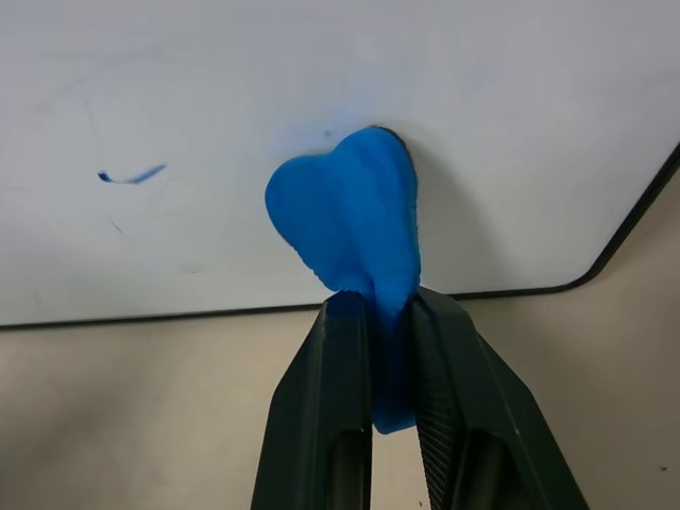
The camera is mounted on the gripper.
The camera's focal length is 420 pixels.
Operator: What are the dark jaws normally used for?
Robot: They are used for gripping and holding objects.
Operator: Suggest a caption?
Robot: A gripper pinches a soft-looking blue lump over a white surface with a dark edge.
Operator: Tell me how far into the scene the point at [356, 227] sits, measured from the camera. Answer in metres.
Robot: Around 0.093 m
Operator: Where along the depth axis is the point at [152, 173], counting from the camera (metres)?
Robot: Around 0.110 m
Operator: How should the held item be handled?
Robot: Grip it gently, since it looks soft and could be squashed out of shape.
